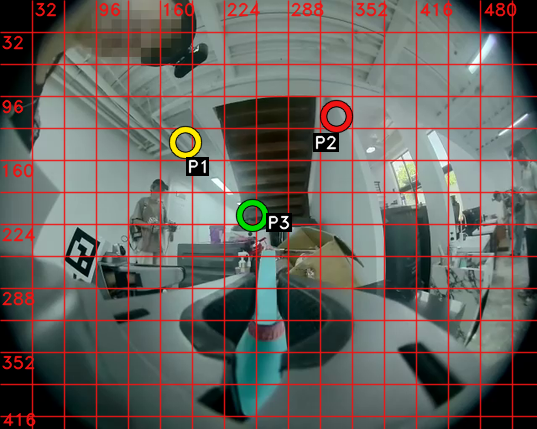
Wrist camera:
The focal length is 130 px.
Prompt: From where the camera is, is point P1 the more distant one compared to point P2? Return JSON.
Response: {"value": true}

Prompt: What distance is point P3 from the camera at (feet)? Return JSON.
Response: {"value_ft": 8.5}

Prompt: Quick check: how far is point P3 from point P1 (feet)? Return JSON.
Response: {"value_ft": 5.8}

